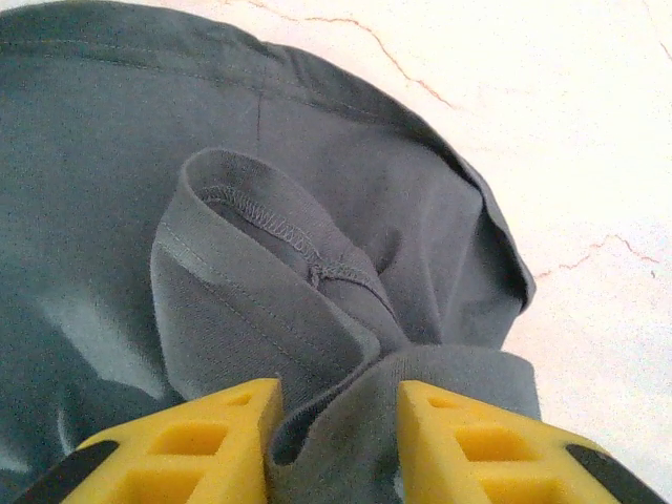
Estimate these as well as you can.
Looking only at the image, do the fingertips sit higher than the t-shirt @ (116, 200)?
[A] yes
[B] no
[B] no
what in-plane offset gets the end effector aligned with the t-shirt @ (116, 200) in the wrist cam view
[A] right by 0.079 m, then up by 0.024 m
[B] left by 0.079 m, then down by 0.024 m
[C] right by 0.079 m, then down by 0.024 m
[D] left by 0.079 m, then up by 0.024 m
[D] left by 0.079 m, then up by 0.024 m
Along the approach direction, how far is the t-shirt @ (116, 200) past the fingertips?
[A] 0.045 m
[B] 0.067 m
[B] 0.067 m
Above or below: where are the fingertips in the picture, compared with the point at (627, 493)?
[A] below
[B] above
[B] above
